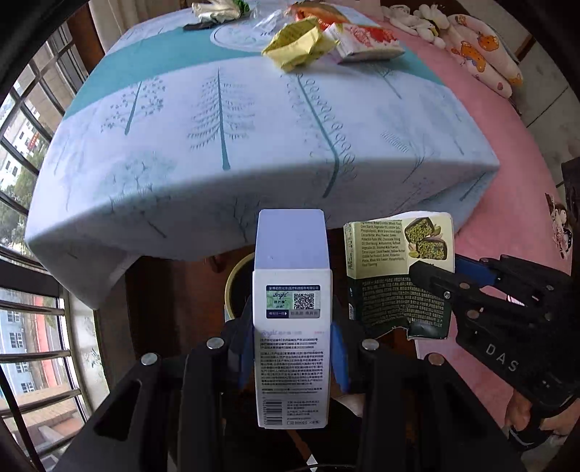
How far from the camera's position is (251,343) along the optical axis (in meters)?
0.088

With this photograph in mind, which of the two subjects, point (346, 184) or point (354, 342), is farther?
point (346, 184)

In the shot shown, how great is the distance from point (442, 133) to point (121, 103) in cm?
38.9

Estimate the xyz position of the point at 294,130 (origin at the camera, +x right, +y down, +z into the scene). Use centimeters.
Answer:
(0.5, -9.6, 16.9)

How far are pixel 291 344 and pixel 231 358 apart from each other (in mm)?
30

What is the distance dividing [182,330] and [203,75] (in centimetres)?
78.5

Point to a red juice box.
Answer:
(366,43)

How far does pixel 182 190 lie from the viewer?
0.494 ft

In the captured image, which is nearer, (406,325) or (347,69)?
(406,325)

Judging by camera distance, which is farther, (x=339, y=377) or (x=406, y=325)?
(x=406, y=325)

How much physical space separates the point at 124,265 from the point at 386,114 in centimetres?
41.4

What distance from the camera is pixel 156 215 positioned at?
0.547ft

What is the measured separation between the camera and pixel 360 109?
189 millimetres

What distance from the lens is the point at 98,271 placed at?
0.238m

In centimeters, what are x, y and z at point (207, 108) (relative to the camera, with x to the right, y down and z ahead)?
(-7.5, -12.7, 16.9)

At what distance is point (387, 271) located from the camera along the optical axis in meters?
0.145

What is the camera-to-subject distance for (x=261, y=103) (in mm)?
176

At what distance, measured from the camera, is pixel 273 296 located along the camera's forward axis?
0.095 meters
